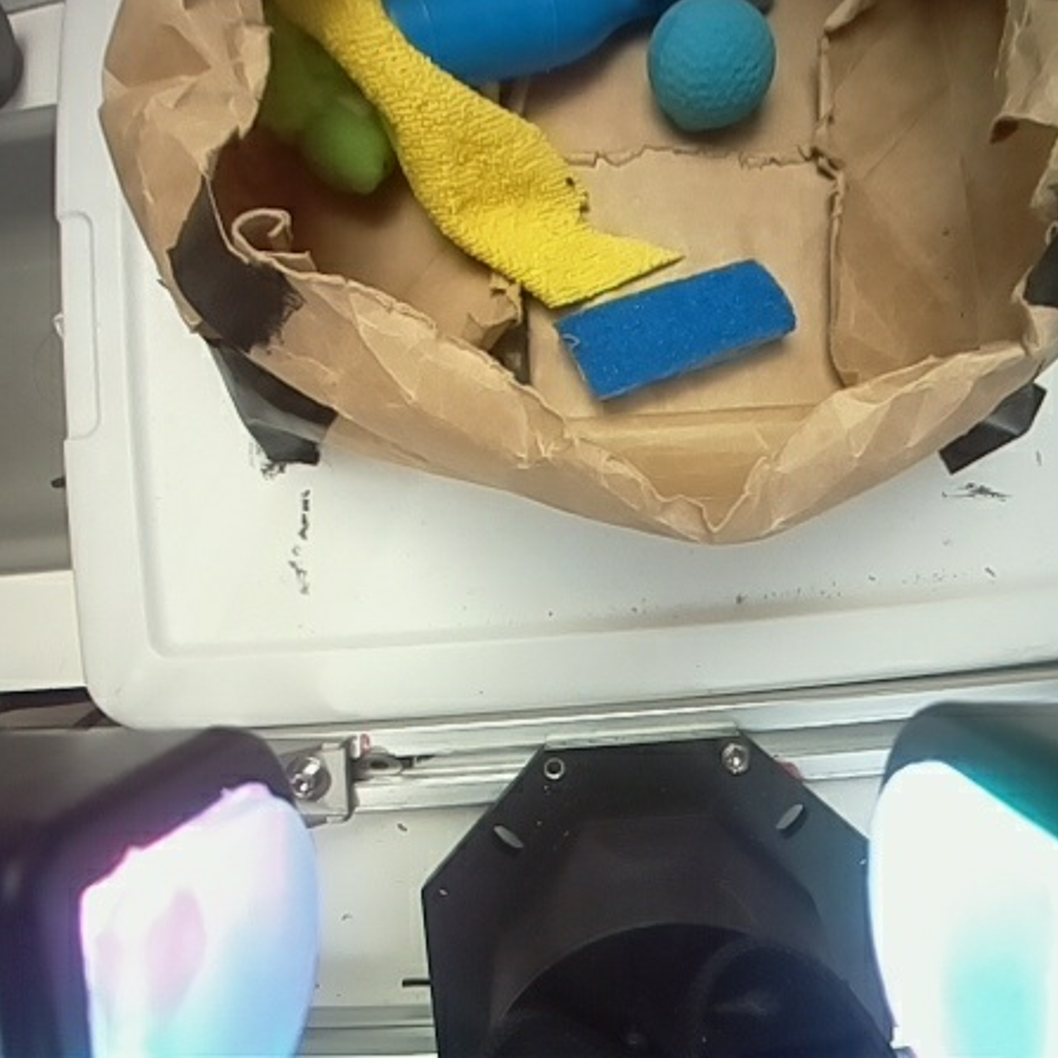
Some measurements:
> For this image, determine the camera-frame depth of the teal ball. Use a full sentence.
The range from the camera to the teal ball is 0.234 m.
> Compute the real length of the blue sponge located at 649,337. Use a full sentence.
The physical length of the blue sponge located at 649,337 comes to roughly 0.069 m.
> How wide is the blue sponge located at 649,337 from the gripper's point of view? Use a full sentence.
For the blue sponge located at 649,337, the width is 0.028 m.
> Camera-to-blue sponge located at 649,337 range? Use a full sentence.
In camera coordinates, the blue sponge located at 649,337 has a depth of 0.245 m.
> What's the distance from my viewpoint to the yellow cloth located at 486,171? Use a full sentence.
The yellow cloth located at 486,171 lies at roughly 0.242 m from the camera.
